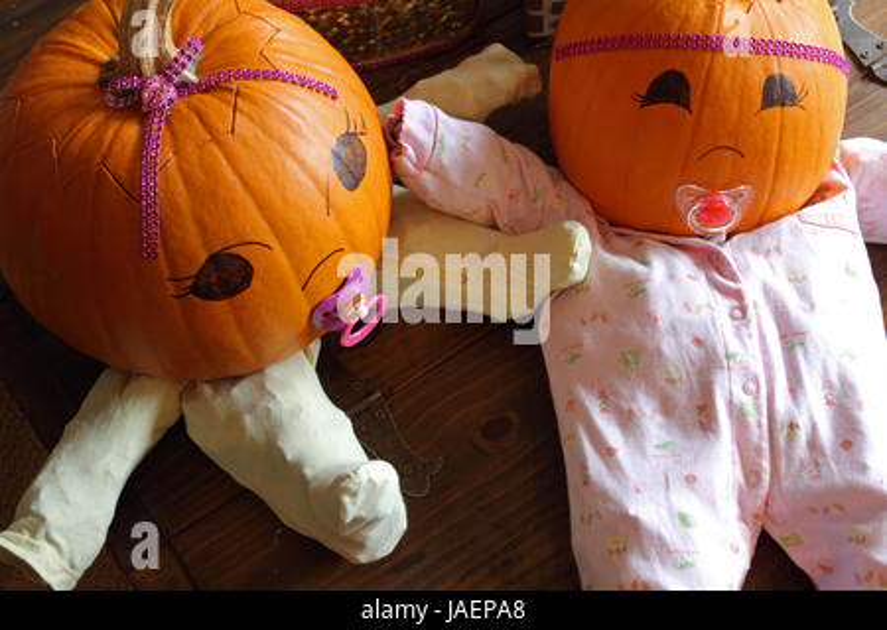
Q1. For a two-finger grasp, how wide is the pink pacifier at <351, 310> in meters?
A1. 0.044 m.

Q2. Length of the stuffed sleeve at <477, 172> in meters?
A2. 0.150 m.

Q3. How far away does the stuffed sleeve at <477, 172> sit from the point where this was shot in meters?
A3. 0.908 m.

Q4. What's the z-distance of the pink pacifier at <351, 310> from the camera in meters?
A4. 0.863 m.

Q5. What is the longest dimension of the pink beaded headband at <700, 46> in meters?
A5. 0.184 m.

